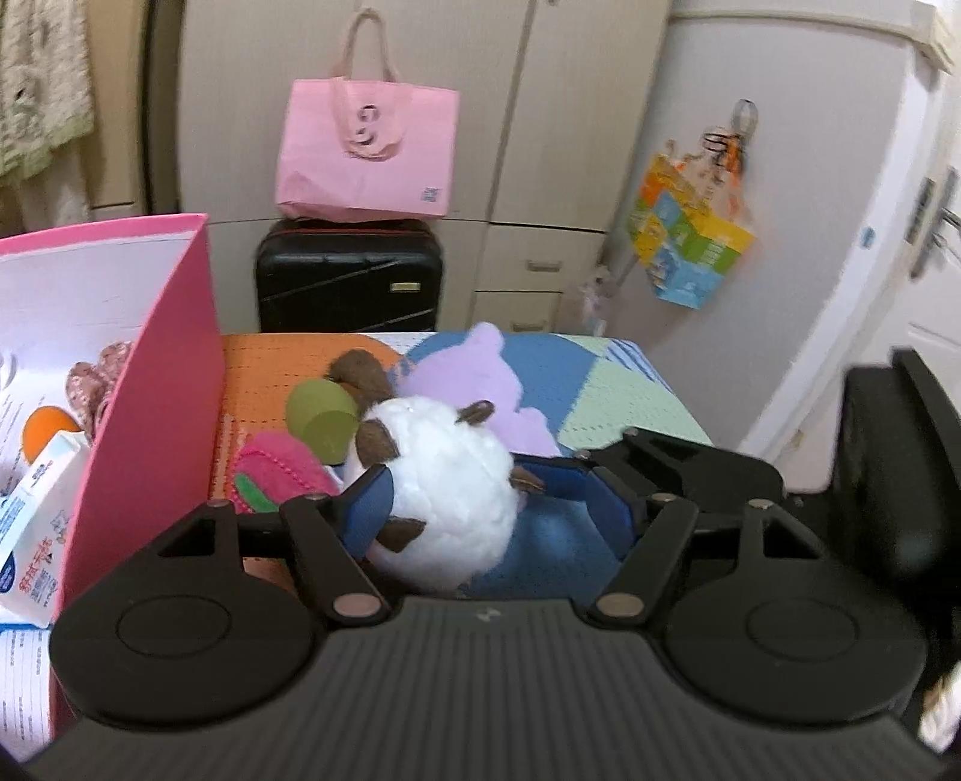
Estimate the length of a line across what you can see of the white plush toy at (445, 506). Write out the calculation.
Actual size: about 7.9 cm
Edges: (380, 402), (486, 571)
Size in pixels = sqrt((486 - 380)^2 + (571 - 402)^2) = 199 px
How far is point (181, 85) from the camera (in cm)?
59.2
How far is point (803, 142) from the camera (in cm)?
54.2
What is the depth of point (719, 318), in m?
0.79
